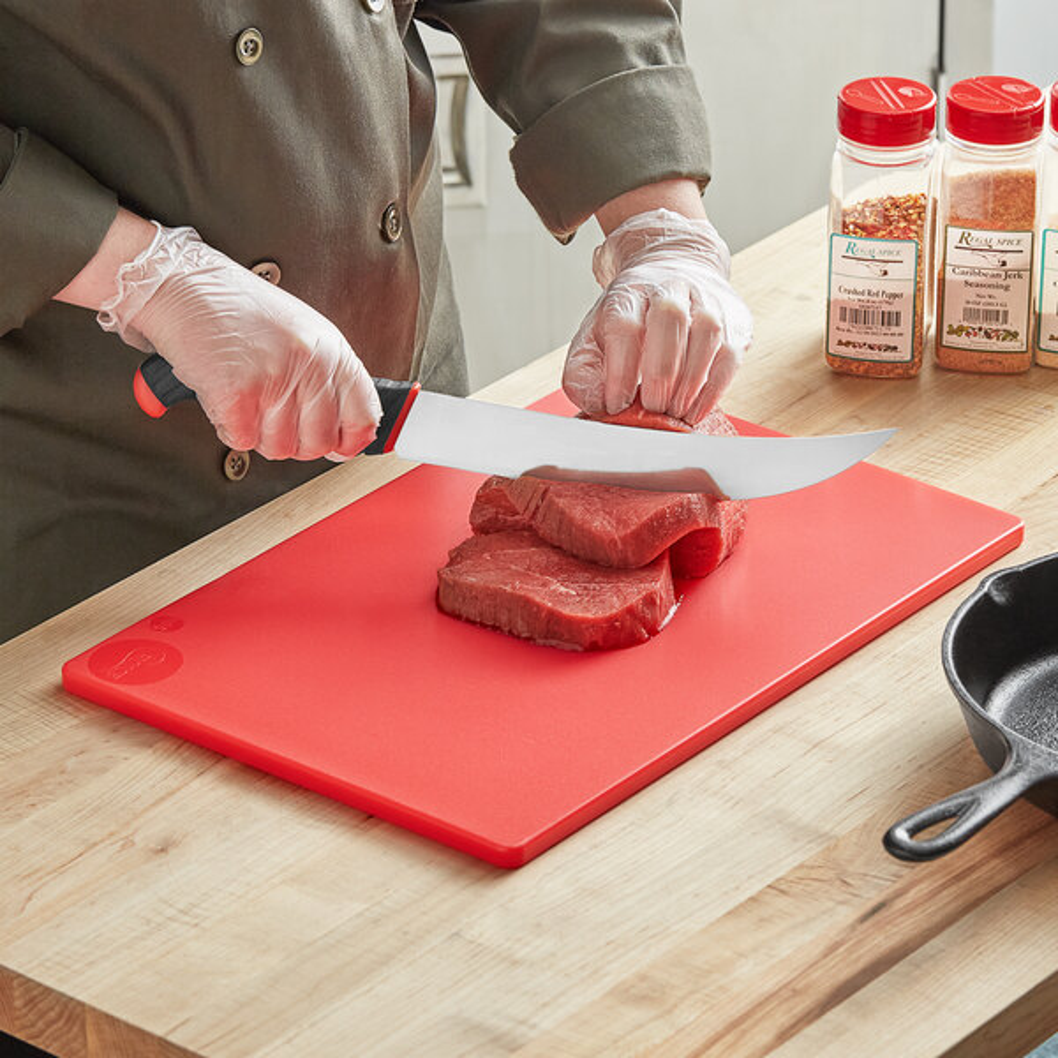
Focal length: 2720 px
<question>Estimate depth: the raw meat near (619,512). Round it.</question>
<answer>Maybe 59 in.</answer>
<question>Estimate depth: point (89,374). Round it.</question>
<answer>Maybe 63 in.</answer>
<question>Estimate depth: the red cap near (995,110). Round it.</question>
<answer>Maybe 64 in.</answer>
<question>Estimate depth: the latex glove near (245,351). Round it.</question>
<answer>Maybe 58 in.</answer>
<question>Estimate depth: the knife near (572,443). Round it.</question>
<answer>Maybe 60 in.</answer>
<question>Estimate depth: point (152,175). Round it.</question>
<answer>Maybe 61 in.</answer>
